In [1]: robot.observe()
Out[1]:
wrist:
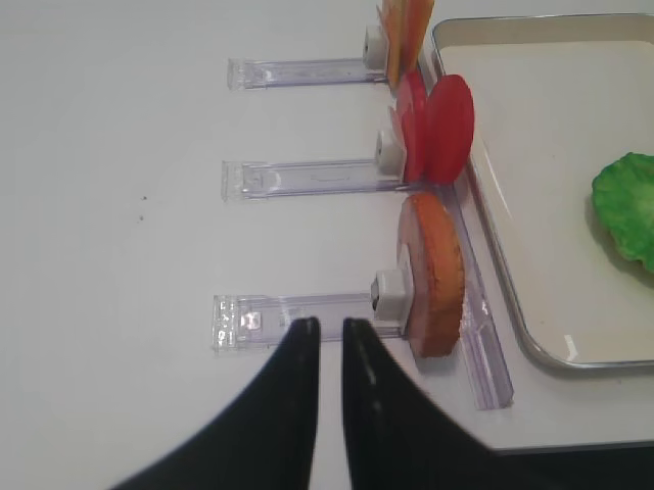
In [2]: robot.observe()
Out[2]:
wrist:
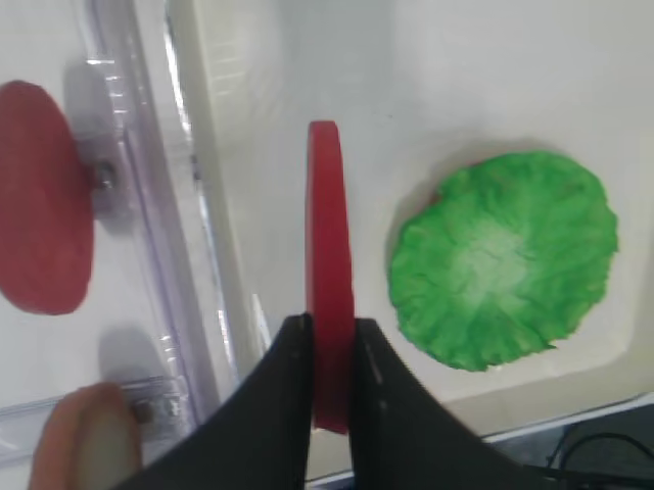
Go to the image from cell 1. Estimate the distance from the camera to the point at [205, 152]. ~16.9 inches
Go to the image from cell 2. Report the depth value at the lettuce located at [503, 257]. ~9.8 inches
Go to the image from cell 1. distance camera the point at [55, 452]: ~11.5 inches
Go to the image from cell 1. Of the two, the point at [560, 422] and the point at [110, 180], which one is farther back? The point at [110, 180]
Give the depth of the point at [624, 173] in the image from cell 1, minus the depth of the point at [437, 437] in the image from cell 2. 12.6 inches
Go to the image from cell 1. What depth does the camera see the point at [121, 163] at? ~16.6 inches
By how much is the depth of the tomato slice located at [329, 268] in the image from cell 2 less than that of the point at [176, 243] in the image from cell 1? 10.8 inches
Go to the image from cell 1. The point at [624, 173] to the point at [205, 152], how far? ~13.3 inches
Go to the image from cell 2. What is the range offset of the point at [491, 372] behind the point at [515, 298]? ~1.7 inches
